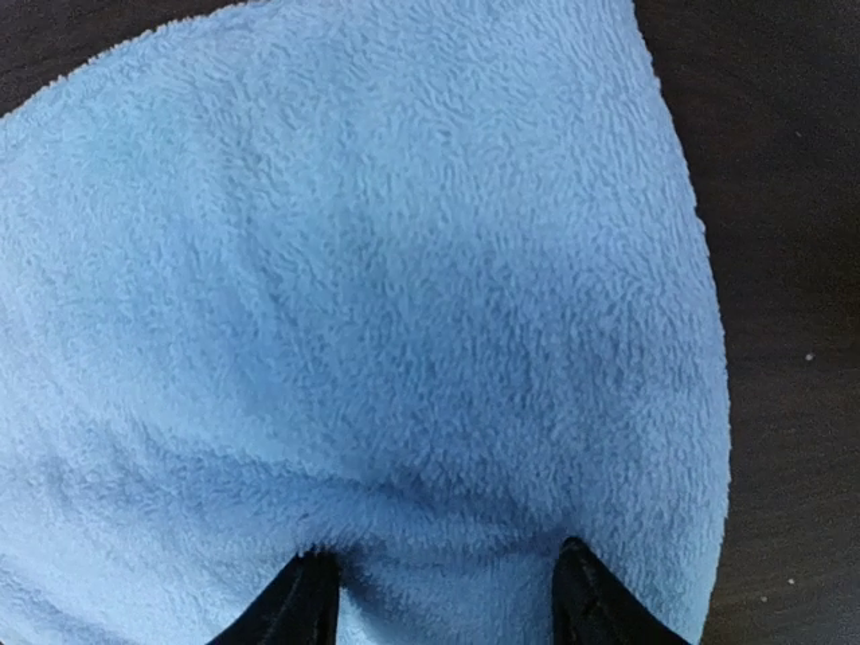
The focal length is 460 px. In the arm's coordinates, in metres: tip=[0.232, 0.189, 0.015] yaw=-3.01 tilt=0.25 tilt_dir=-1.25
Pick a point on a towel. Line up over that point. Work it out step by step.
Towel: at (356, 282)
Going straight down, the gripper lands at: (444, 560)
Offset right in the image ≈ -0.015 m
Offset up in the image ≈ 0.062 m
Image right, in the arm's axes = (cos(yaw), sin(yaw)) = (cos(-3.01), sin(-3.01)) = (-0.991, -0.131)
Image up, in the arm's axes = (-sin(yaw), cos(yaw)) = (0.131, -0.991)
Move = offset right · image right + offset up · image up = -0.015 · (-0.991, -0.131) + 0.062 · (0.131, -0.991) = (0.023, -0.059) m
Goal = tip + move = (0.232, 0.189) + (0.023, -0.059) = (0.255, 0.130) m
Length of the move = √(0.023² + (-0.059)²) = 0.063 m
Lined up before the move (within 0.02 m)? 0.063 ≥ 0.02, so no
